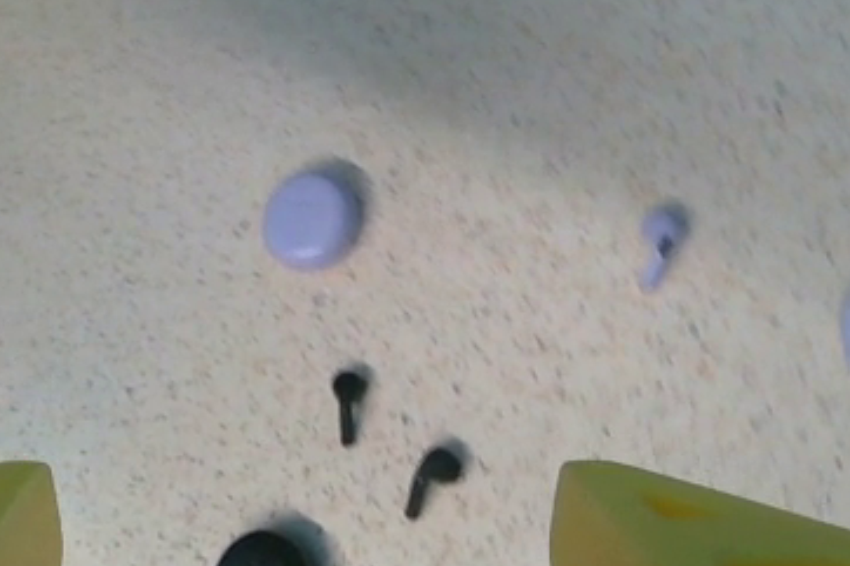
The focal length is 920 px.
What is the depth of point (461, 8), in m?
0.466
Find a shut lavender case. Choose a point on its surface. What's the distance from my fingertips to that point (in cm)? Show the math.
Where the fingertips would meet: at (303, 506), depth: about 9.3 cm
Shut lavender case: at (311, 217), depth: about 43.9 cm
Ahead = object depth - fingertip depth = 43.9 - 9.3 = 34.6 cm
Right of the fingertips: about 0.9 cm
Down from the fingertips: about -1.0 cm
Total distance = sqrt(ahead^2 + right^2 + down^2) = sqrt(34.6^2 + 0.9^2 + (-1.0)^2) = 34.6 cm
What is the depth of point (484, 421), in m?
0.380
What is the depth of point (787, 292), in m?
0.342
